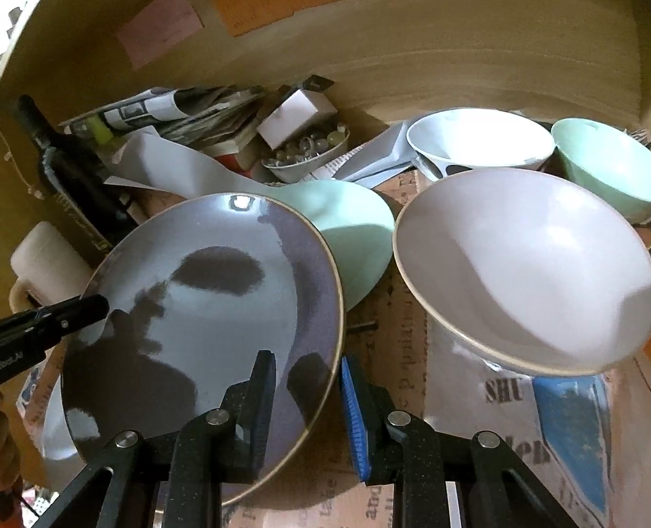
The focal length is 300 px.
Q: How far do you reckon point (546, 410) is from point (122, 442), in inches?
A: Approximately 7.1in.
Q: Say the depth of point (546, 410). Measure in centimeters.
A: I'd estimate 10.9cm.
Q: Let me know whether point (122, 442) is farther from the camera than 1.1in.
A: Yes.
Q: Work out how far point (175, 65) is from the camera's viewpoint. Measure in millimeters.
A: It's 322mm away.
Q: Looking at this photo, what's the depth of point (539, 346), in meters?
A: Looks like 0.134m.
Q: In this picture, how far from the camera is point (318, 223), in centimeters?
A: I'd estimate 27.7cm.
